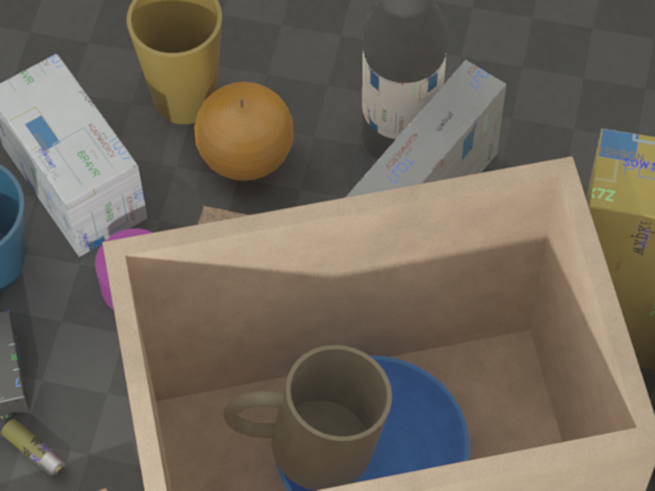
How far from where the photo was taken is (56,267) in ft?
4.643

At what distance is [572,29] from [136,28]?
35.4cm

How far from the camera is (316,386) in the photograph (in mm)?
1288

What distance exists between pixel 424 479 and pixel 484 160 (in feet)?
1.322

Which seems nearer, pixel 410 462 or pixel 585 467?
pixel 585 467

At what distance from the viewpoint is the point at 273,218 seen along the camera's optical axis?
3.872 ft

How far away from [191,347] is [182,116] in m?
0.240

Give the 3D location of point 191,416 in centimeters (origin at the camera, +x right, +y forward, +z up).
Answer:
(-9.7, 135.2, -12.2)

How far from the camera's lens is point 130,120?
1.478 m

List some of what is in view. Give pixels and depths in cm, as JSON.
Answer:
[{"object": "box", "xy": [70, 155], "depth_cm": 137.0}, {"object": "cup", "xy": [178, 33], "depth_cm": 145.7}]

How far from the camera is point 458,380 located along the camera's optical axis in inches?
53.68

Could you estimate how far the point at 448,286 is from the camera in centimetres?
129.4

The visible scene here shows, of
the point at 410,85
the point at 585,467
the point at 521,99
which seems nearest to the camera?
the point at 585,467

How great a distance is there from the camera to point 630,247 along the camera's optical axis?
1.226 meters

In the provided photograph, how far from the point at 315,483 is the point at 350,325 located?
11.7cm

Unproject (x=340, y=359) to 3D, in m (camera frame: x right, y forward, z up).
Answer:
(0.008, 1.256, -0.076)

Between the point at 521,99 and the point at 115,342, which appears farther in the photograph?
the point at 521,99

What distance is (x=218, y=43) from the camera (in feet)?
4.610
